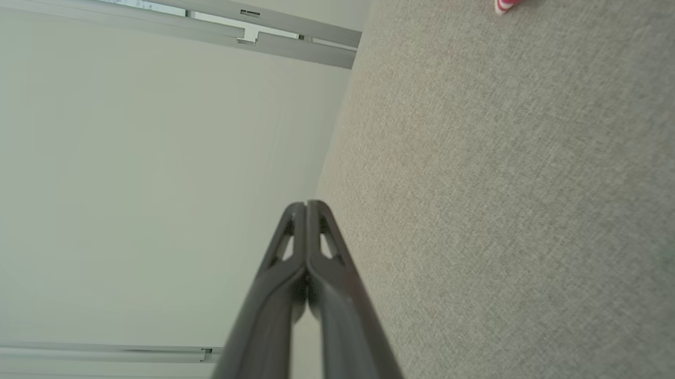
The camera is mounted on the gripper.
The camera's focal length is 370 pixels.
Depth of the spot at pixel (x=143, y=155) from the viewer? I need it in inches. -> ~30.3 inches
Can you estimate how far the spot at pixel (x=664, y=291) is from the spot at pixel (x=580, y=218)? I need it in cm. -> ~3.5 centimeters
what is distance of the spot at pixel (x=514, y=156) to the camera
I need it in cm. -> ~18.3 centimeters
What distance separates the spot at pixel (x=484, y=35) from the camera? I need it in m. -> ~0.209 meters
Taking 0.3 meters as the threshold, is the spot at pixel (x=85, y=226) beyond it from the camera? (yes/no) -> Yes
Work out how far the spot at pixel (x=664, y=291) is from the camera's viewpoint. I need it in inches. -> ~5.0 inches
